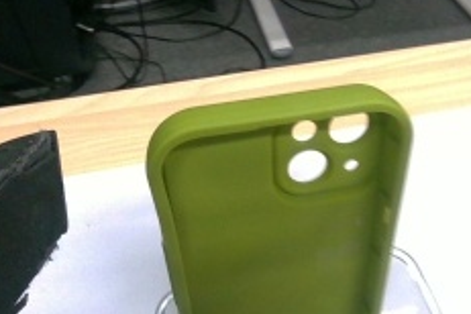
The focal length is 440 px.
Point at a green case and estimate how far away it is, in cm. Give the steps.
Pixel: (278, 233)
Opposite edges: (162, 224), (394, 224)
Span in pixels = 394 − 162 = 232 px
Actual span ≈ 7.5 cm
Depth = focal length × actual span / span in pixels = 440 × 7.5 / 232 = 14.2 cm
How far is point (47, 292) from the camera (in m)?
0.245
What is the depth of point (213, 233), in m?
0.144
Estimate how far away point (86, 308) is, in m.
0.239
